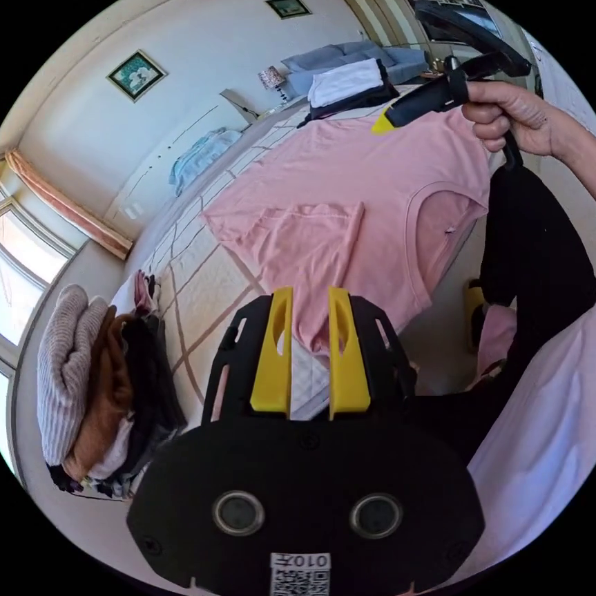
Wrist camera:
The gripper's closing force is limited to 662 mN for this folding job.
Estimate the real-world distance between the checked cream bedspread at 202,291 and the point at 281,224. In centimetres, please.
about 23.2 centimetres

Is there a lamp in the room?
Yes, there is.

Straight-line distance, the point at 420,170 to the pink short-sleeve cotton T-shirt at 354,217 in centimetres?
about 17.4 centimetres

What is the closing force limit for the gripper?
The closing force limit is 662 mN.

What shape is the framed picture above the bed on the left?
The framed picture is rectangular.

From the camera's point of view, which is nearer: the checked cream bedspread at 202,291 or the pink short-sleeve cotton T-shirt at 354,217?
the pink short-sleeve cotton T-shirt

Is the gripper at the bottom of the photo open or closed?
The gripper is open, with a gap between its two jaws.

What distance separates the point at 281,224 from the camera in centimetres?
about 35.3 centimetres

